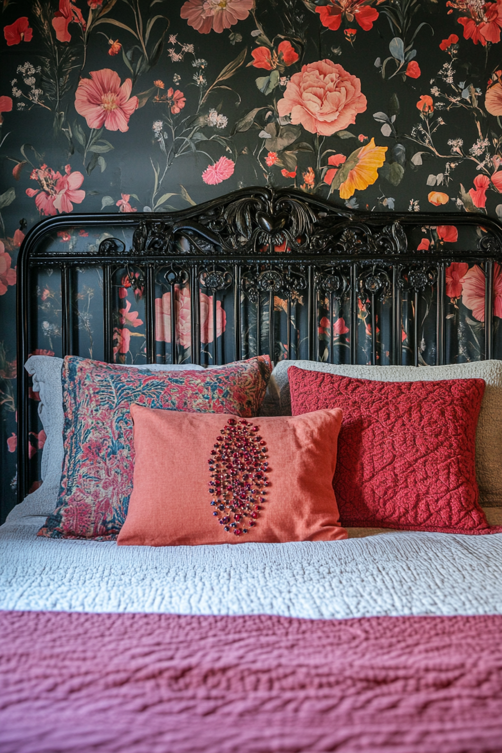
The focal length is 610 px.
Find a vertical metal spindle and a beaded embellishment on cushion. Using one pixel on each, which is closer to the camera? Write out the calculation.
Vertical metal spindle: at (440, 315), depth ~ 172.6 cm
Beaded embellishment on cushion: at (238, 476), depth ~ 120.7 cm
Comparison: 120.7 < 172.6
Answer: beaded embellishment on cushion
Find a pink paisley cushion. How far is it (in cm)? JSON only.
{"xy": [113, 431], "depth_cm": 132.0}
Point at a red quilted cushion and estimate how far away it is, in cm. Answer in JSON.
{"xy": [400, 450], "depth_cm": 128.3}
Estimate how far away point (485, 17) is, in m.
1.784
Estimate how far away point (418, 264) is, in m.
1.732
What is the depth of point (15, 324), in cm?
179.5
